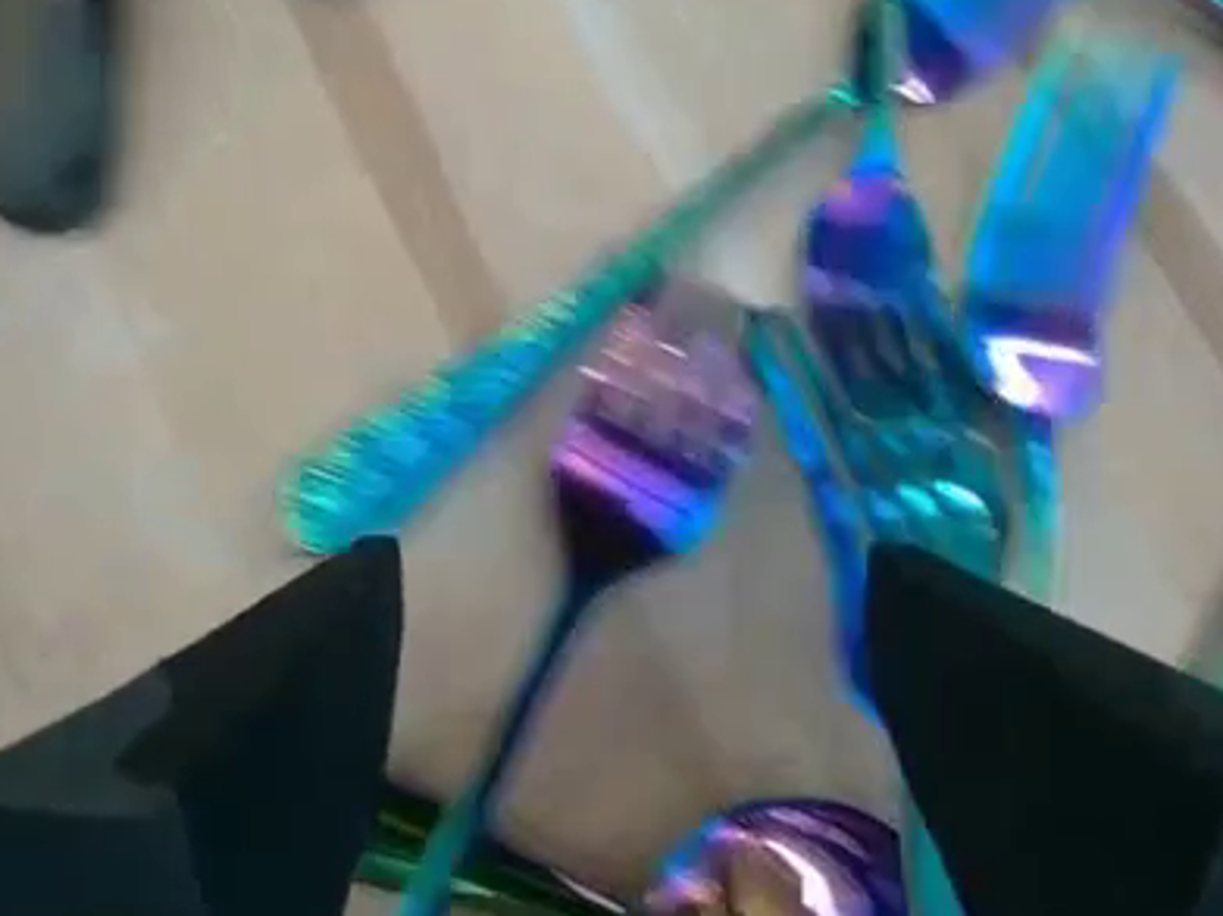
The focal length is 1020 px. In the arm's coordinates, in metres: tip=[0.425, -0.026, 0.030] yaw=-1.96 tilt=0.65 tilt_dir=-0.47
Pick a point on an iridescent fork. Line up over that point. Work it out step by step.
Iridescent fork: pixel (630, 448)
Spot straight below the gripper: (599, 621)
Error right in the image ≈ 0.004 m
Error up in the image ≈ 0.024 m
Image right, in the arm's axes = (cos(yaw), sin(yaw)) = (cos(-1.96), sin(-1.96)) = (-0.379, -0.925)
Image up, in the arm's axes = (-sin(yaw), cos(yaw)) = (0.925, -0.379)
Move = error right * image right + error up * image up = 0.004 * (-0.379, -0.925) + 0.024 * (0.925, -0.379) = (0.021, -0.013) m
Target = tip + move = (0.425, -0.026) + (0.021, -0.013) = (0.446, -0.039) m
Length of the move = sqrt(0.021^2 + (-0.013)^2) = 0.025 m
Lined up already (within 0.02 m)? 0.025 >= 0.02, so no
